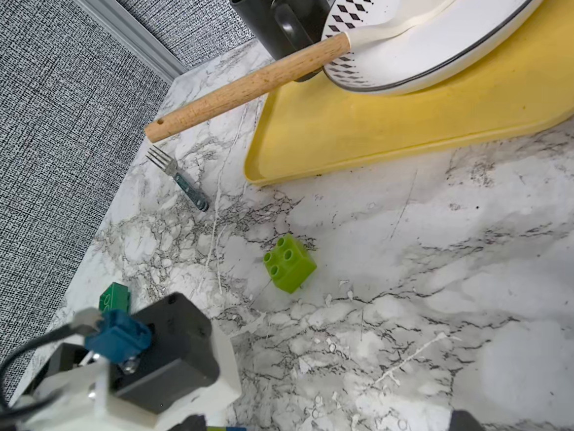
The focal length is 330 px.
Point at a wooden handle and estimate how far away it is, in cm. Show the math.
Pixel: (311, 58)
Edges: (147, 135), (349, 40)
Size in pixels = sqrt((349 - 147)**2 + (135 - 40)**2) = 223 px
Physical size ~ 18.7 cm
Distance = focal length * physical size / size in pixels = 330 * 18.7 / 223 = 27.7 cm
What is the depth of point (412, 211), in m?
0.236
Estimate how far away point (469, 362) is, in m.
0.179
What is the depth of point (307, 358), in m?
0.242
